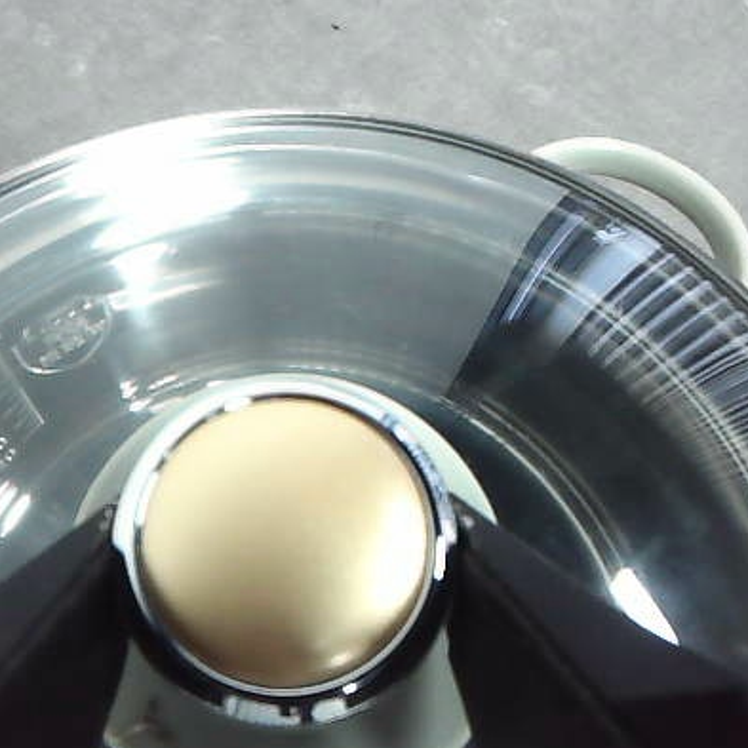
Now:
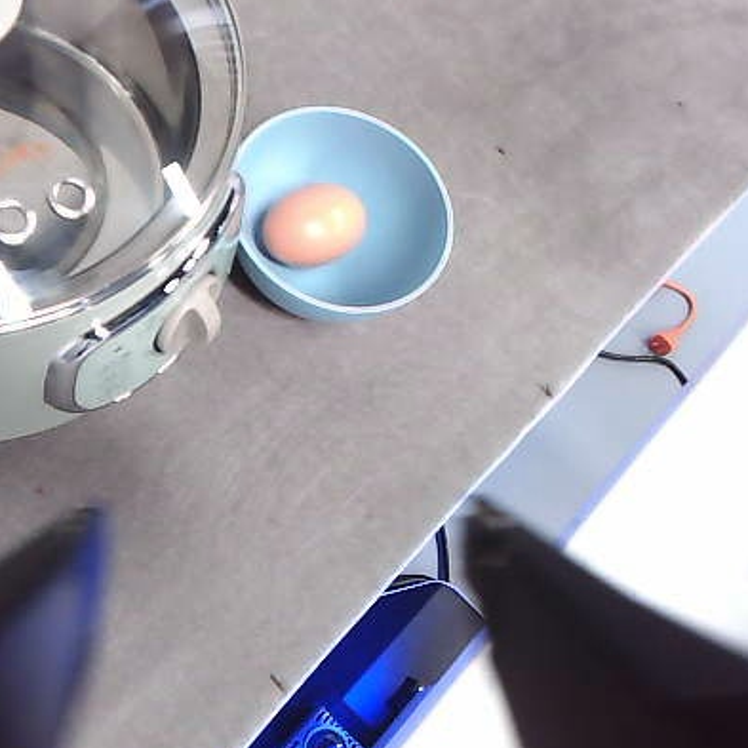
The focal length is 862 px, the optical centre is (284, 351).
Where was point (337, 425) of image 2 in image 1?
out of view
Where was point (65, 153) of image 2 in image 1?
hidden
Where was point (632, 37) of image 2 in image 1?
out of view
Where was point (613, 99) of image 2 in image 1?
out of view
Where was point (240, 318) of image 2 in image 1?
out of view
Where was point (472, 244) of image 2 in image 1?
out of view
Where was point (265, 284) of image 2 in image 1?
out of view
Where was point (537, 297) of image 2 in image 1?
out of view
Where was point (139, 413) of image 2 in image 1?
out of view
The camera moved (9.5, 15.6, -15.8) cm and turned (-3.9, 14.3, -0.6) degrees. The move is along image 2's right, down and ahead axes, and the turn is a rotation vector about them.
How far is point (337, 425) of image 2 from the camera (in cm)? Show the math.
Same point in image 1: out of view, so can't triangulate
Depth by eye ≈ 45.4 cm
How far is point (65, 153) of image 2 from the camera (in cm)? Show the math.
Same point in image 1: hidden, so can't triangulate
Depth by eye ≈ 44.1 cm
